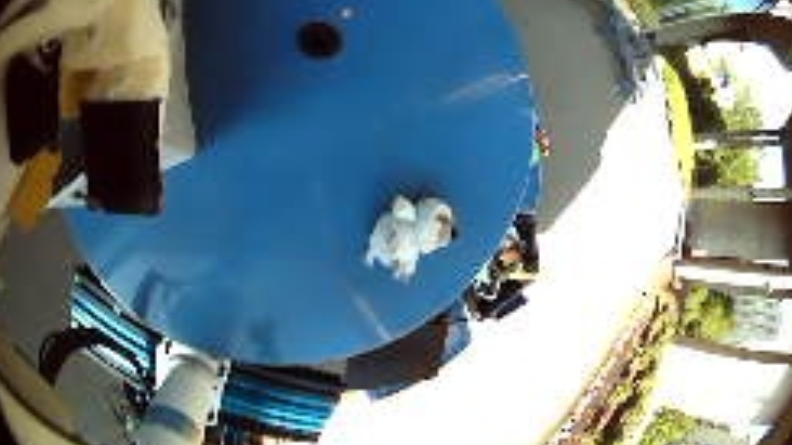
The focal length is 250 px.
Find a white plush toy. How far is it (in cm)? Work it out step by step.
Location: (410, 228)
Edge pixels: (385, 266), (438, 200)
Size in the image = √((438 - 385)² + (266 - 200)²) = 85 px
Actual size ≈ 12.6 cm
Distance = focal length × actual size / size in the image = 250 × 12.6 / 85 = 37.1 cm
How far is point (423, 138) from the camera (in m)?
0.431
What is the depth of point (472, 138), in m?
0.479
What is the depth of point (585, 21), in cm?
254.6
